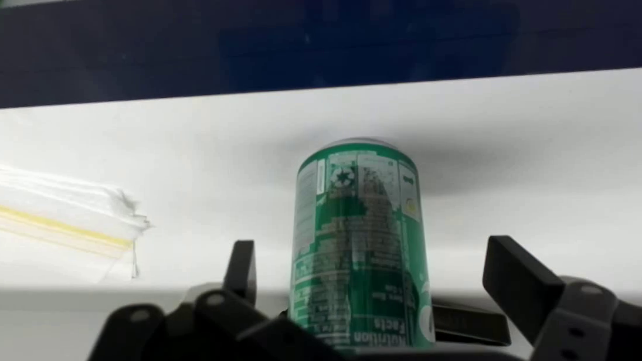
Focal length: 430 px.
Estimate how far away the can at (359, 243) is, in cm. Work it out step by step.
Actual size ~ 5.4 cm
Edges: (292, 247), (424, 241)
Size in the image = sqrt((424 - 292)**2 + (247 - 241)**2) = 132 px
Depth = focal length * actual size / size in the image = 430 * 5.4 / 132 = 17.6 cm
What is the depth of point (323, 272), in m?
0.163
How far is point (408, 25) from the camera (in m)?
0.175
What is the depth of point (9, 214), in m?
0.288
